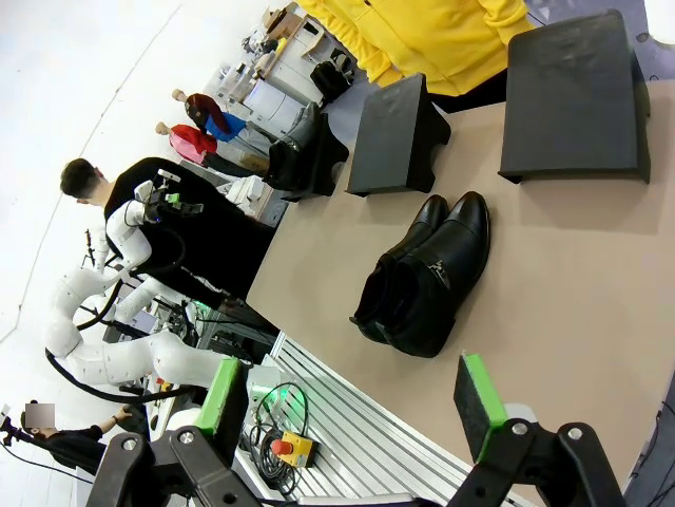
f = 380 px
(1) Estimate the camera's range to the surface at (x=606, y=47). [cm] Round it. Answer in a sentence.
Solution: The surface at (x=606, y=47) sits about 35 cm away.
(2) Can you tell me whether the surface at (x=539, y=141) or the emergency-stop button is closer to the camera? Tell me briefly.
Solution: the surface at (x=539, y=141)
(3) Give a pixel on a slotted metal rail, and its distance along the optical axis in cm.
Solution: (x=348, y=424), 83 cm
